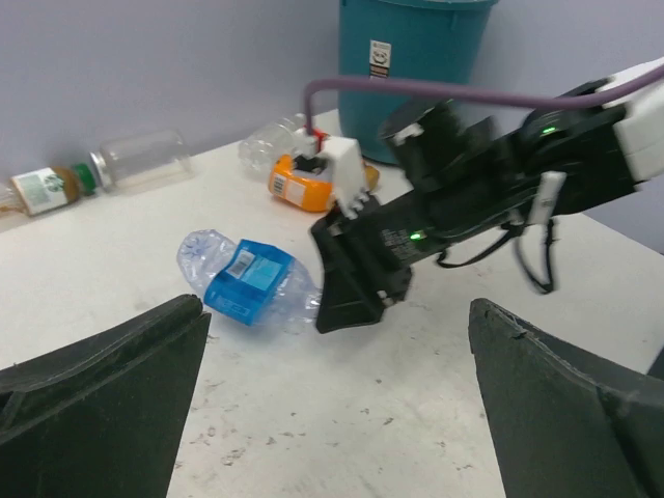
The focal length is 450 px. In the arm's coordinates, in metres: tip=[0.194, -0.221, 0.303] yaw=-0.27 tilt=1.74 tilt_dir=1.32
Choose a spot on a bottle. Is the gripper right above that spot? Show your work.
Bottle: at (247, 279)
Going straight down, the gripper lands: below the image
Gap right in the image ≈ -0.081 m
Gap up in the image ≈ 0.231 m
Image right, in the arm's axes = (cos(yaw), sin(yaw)) = (cos(-0.27), sin(-0.27)) = (0.964, -0.267)
Image up, in the arm's axes = (-sin(yaw), cos(yaw)) = (0.267, 0.964)
Move = gap right × image right + gap up × image up = -0.081 × (0.964, -0.267) + 0.231 × (0.267, 0.964) = (-0.016, 0.244) m
Target = tip + move = (0.194, -0.221) + (-0.016, 0.244) = (0.178, 0.023) m
Length of the move = √((-0.016)² + 0.244²) = 0.245 m
Lined up (within 0.02 m)? 0.245 ≥ 0.02, so no
